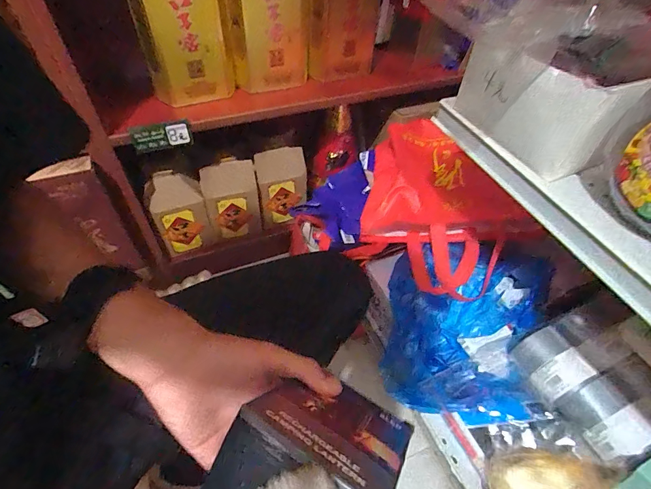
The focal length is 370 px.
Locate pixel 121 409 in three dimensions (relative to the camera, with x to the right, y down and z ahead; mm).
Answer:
(-209, 169, 377)

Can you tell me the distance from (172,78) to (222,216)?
1.034 feet

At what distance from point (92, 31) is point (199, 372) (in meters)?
0.624

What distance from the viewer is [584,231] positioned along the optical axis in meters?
0.337

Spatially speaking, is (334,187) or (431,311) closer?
(431,311)

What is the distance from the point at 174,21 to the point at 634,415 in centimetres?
84.4

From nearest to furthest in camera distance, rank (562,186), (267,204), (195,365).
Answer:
(195,365), (562,186), (267,204)

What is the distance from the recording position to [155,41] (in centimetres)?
60.8

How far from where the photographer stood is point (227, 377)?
0.911 feet

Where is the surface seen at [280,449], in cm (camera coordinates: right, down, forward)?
(-2.4, 11.2, 20.0)

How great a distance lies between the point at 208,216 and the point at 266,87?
314 millimetres

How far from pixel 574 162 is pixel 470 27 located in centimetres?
19.5

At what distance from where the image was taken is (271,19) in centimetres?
63.9

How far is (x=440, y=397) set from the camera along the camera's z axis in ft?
1.804

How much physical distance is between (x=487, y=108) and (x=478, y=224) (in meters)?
0.292

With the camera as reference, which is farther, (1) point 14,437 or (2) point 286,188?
(2) point 286,188

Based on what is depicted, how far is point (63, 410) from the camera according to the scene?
34.6 cm

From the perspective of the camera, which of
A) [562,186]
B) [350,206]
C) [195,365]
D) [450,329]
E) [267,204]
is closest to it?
[195,365]

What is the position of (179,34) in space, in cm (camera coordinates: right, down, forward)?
(-24.2, -34.7, 60.8)

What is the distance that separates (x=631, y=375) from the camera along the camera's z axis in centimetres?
47.4

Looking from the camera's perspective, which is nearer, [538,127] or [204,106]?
[538,127]

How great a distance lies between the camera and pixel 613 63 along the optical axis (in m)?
0.384

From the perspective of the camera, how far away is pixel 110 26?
1.957 feet
